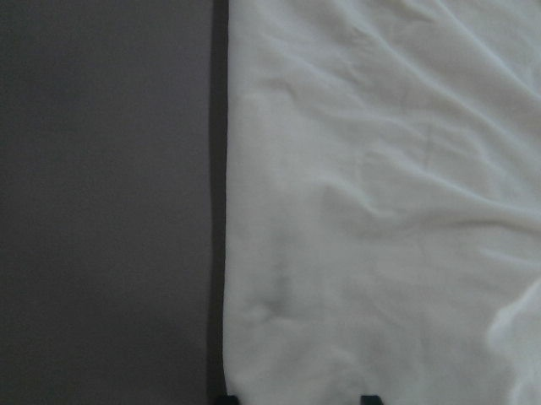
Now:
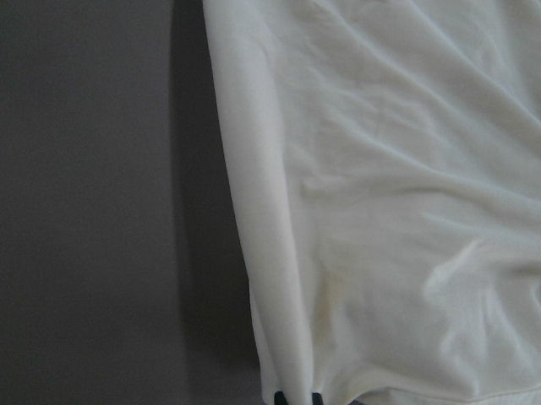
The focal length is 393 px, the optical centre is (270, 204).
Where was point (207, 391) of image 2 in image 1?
out of view
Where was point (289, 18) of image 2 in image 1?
[328, 42]
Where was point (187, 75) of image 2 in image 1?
[222, 108]
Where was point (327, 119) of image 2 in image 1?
[373, 150]
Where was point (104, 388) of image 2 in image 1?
out of view
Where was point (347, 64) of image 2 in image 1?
[392, 89]
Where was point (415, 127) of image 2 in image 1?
[467, 155]
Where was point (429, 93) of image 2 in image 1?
[480, 117]
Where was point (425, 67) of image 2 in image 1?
[474, 89]
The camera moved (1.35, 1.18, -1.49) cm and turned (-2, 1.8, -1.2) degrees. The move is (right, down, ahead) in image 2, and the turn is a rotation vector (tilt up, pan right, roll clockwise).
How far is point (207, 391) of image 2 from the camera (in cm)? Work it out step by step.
Same point in image 1: out of view, so can't triangulate
Depth ≈ 16.7 cm
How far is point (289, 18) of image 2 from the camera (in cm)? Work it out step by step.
Same point in image 1: (328, 42)
Lens distortion: small
Corrected for the turn = (328, 42) rotated by (2, -1.8, 1.2) degrees = (320, 28)
Shift in x = 320 - 289 = 31 px
Pixels from centre = 320 - 270 = 50 px
Depth = (focal length * move right - pixels from centre * move ahead) / shift = (393 * 1.35 - 50 * (-1.49)) / 31 = (530.55 - (-74.5)) / 31 = 605.05 / 31 = 19.5 cm
